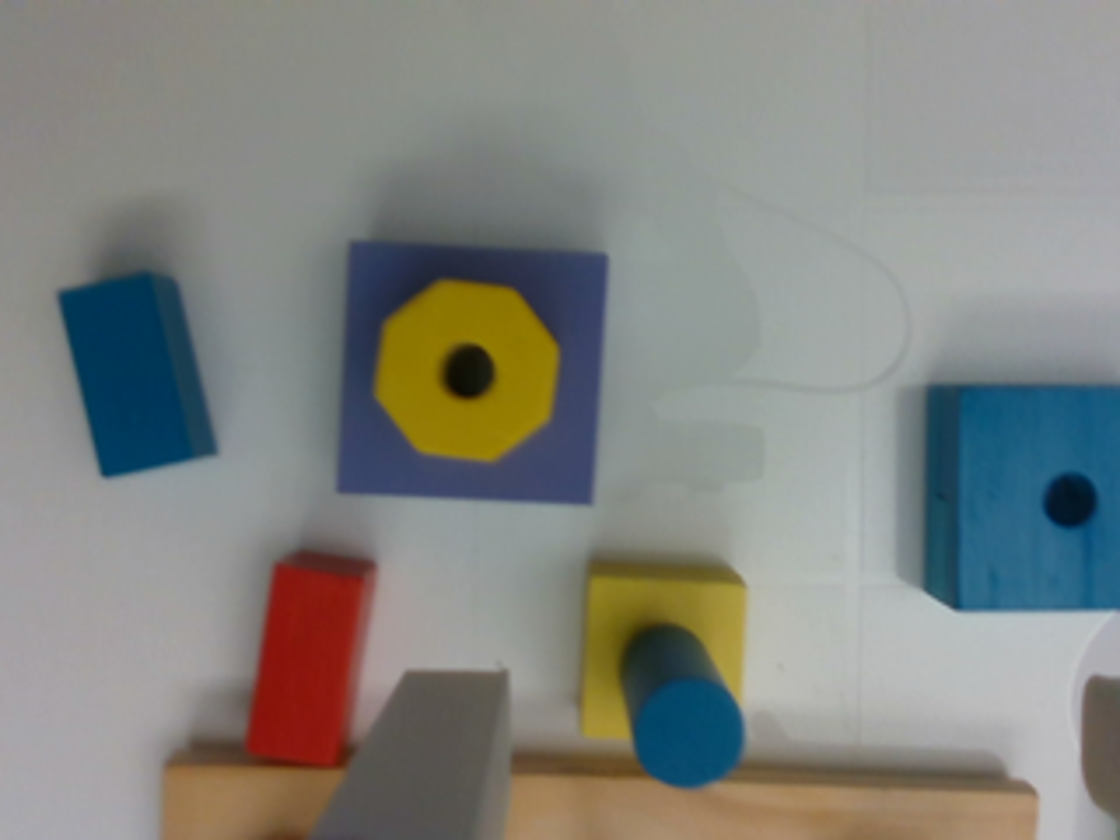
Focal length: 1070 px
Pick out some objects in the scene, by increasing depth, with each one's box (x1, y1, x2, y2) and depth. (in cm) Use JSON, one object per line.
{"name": "blue cylinder", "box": [623, 623, 746, 788], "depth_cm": 27.3}
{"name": "yellow octagonal nut", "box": [374, 280, 560, 462], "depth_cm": 32.2}
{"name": "purple square", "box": [340, 242, 609, 504], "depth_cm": 33.0}
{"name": "blue block with hole", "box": [924, 385, 1120, 612], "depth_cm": 33.2}
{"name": "yellow block", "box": [581, 560, 746, 738], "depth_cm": 33.5}
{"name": "blue rectangular block", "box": [60, 273, 217, 476], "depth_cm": 33.7}
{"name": "red block", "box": [245, 553, 374, 766], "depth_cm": 33.7}
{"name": "wooden board", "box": [161, 752, 1036, 840], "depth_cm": 34.7}

